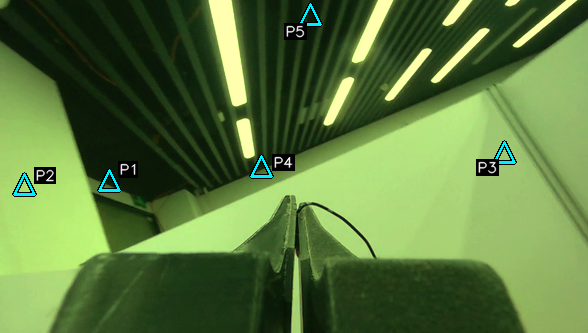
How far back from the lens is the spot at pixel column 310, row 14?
The spot at pixel column 310, row 14 has a depth from the camera of 2.07 m.
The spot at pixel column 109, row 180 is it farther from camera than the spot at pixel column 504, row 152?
yes
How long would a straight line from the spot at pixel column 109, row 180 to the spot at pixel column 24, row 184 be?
The spot at pixel column 109, row 180 and the spot at pixel column 24, row 184 are 2.10 m apart.
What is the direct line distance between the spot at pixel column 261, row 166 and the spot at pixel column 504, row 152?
distance from the spot at pixel column 261, row 166 to the spot at pixel column 504, row 152 is roughly 3.56 m
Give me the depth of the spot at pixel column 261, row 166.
The spot at pixel column 261, row 166 sits 4.24 m from the camera.
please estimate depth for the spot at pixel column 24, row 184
In camera coordinates, the spot at pixel column 24, row 184 has a depth of 0.94 m.
